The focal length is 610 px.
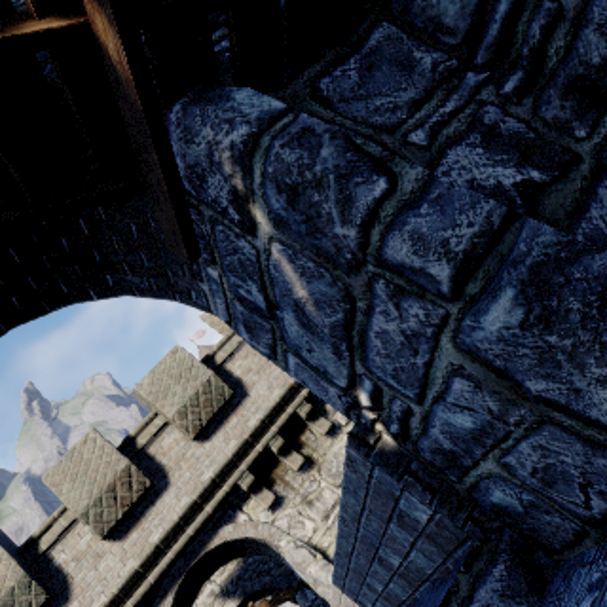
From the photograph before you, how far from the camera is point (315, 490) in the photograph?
14.0 meters

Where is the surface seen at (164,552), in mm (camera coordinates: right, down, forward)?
(-2750, 4924, 13120)

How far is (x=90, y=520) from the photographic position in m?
13.0

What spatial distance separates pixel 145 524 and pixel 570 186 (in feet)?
40.8

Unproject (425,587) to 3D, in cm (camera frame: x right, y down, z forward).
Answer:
(113, 253, 578)

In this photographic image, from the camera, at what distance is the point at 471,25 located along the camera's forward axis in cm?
319

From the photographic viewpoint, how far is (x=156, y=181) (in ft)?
10.4

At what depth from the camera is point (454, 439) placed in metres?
3.47

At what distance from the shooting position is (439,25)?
3.30 m

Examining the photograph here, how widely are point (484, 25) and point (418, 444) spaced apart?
8.32ft

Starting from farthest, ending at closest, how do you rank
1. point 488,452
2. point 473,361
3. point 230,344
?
point 230,344 → point 488,452 → point 473,361

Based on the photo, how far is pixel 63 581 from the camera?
12.8 meters

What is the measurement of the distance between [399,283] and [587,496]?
4.55 feet

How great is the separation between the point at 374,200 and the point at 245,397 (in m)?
12.4

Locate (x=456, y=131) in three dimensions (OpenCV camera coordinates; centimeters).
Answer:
(80, -91, 305)

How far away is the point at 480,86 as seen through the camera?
125 inches

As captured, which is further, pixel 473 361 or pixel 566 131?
pixel 566 131

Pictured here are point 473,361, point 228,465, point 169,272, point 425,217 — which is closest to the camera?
point 425,217

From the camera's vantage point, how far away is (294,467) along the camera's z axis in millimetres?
14045

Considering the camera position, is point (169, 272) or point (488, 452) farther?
point (169, 272)

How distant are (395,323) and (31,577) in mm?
12098

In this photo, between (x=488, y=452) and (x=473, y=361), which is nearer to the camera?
(x=473, y=361)

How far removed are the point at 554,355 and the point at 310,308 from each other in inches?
59.2
